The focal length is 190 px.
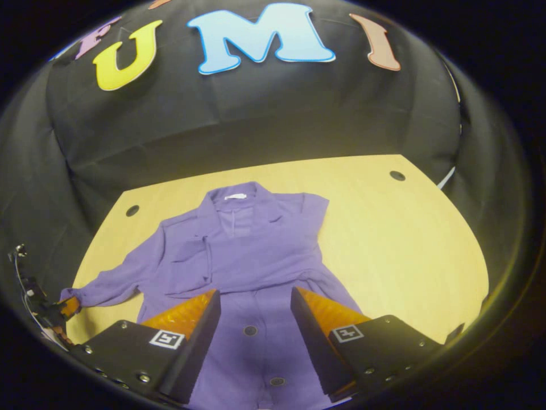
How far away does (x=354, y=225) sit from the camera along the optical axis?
375 mm

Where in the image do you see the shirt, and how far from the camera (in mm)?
(249,257), 303 mm

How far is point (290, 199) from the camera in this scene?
435 mm

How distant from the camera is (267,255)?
29.1 centimetres

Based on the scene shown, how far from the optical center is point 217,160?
571mm

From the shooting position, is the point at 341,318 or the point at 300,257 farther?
the point at 300,257

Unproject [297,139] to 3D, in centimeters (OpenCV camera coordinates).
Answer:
(8.2, -23.6, 55.1)

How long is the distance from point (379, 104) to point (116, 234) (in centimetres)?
97.1

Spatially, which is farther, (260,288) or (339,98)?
(339,98)

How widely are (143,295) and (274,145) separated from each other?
58.8 cm

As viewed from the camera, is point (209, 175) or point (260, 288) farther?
point (209, 175)

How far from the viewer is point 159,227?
389 mm

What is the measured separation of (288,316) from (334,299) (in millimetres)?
74

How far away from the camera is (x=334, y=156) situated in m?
0.615

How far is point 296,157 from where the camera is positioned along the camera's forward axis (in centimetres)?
60.2

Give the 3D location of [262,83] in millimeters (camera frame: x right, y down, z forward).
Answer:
(-16, -383, 402)

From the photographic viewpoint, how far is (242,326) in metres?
0.215

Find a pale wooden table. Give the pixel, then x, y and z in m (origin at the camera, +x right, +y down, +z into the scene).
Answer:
(397,239), at (0.277, 0.081, 0.328)

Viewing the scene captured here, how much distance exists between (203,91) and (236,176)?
0.323m
